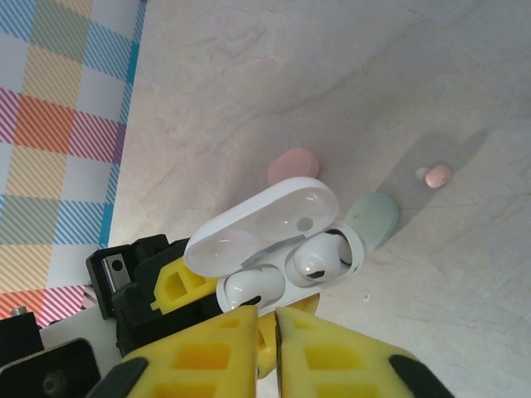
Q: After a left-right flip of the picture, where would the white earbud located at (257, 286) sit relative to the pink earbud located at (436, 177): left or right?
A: Right.
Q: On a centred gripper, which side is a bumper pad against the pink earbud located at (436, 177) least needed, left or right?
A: Left.
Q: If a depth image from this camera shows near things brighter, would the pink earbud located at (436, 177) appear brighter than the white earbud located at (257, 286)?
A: No.
